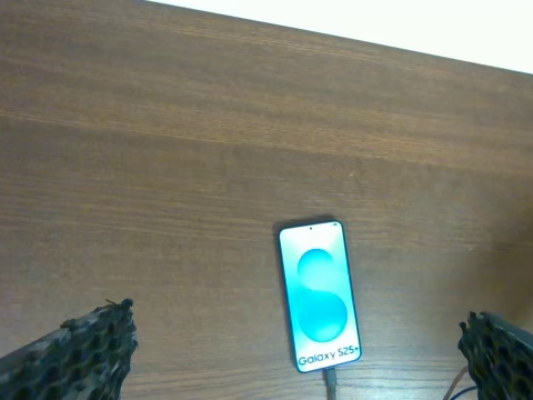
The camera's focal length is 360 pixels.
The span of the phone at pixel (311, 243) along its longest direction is 15.4 centimetres.
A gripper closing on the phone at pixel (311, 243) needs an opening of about 7.3 centimetres.
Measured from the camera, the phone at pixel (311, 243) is 39.7 centimetres away.
